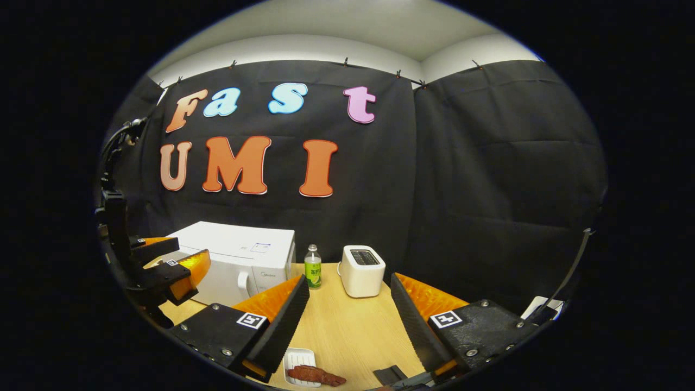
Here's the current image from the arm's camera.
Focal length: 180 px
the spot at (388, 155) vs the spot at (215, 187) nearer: the spot at (215, 187)
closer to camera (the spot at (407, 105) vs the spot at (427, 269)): the spot at (427, 269)
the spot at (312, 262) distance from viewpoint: 56.1 centimetres
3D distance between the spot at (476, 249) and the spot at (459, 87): 96.4 centimetres
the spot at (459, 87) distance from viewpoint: 61.3 centimetres
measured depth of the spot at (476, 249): 55.6 centimetres
